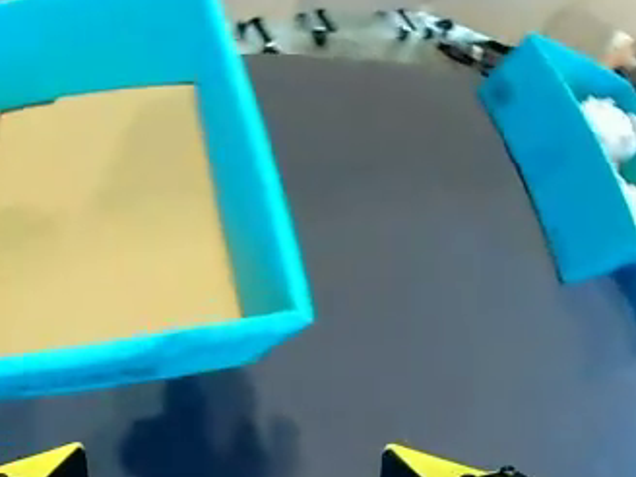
| camera range to the point at (483, 144) | 20.4 in |
| the point at (237, 64) compared to the point at (429, 206), nearer | the point at (237, 64) |
| depth order the point at (485, 357) vs the point at (33, 14) - farther | the point at (485, 357) |
| which farther the point at (286, 198) or the point at (233, 31) | the point at (233, 31) |
| the point at (33, 14) ↔ the point at (483, 144) distance | 20.8 in |
